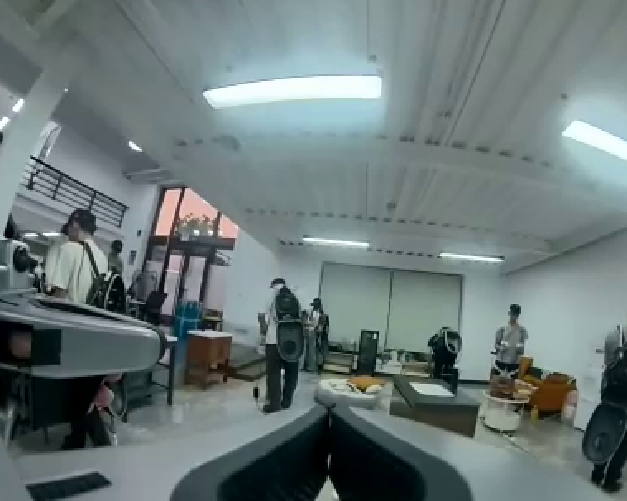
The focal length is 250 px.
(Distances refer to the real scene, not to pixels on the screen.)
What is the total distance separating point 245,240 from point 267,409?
4472 mm

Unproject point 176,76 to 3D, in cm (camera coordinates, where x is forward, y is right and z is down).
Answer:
(177.8, -113.8, -145.4)

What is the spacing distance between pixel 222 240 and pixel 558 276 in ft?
25.094

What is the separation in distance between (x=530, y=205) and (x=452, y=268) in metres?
2.734

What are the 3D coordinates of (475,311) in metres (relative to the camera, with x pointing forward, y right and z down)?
(4.734, 3.584, 1.283)

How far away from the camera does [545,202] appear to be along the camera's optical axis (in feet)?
7.893

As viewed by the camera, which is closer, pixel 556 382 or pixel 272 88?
pixel 272 88

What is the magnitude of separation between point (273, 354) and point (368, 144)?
241.5cm

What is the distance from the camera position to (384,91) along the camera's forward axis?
1739 mm

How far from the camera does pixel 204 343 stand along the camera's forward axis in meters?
3.195

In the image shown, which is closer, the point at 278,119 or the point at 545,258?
the point at 278,119

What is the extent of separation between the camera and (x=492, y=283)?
189.54 inches

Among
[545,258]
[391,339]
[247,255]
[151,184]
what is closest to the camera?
[545,258]

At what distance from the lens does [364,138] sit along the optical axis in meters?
2.283

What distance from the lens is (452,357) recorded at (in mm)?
3654

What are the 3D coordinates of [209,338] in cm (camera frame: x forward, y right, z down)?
(320.7, -146.2, 117.7)

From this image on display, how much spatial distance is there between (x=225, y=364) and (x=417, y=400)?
320.7cm

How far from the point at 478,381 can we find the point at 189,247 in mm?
8230

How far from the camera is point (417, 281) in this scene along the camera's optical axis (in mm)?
5285

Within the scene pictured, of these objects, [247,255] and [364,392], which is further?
[247,255]

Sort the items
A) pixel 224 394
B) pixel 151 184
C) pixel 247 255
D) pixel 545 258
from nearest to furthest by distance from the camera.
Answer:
1. pixel 224 394
2. pixel 545 258
3. pixel 247 255
4. pixel 151 184

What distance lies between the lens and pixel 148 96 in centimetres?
197.3

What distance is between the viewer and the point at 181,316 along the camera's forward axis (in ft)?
17.040
